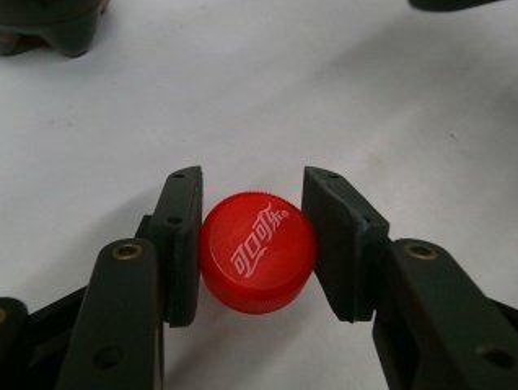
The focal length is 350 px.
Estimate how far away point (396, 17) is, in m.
0.20
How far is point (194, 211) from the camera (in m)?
0.09
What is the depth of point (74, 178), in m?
0.12
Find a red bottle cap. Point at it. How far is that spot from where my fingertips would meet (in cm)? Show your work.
Where the fingertips would meet: pixel (258, 217), depth ≈ 11.4 cm
Red bottle cap: pixel (258, 250), depth ≈ 8.8 cm
Ahead = object depth − fingertip depth = 8.8 − 11.4 = -2.6 cm
Right of the fingertips ≈ -0.2 cm
Down from the fingertips ≈ 0.6 cm
Total distance = √(ahead² + right² + down²) = √((-2.6)² + (-0.2)² + 0.6²) = 2.7 cm
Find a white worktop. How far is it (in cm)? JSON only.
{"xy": [44, 146], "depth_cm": 12.6}
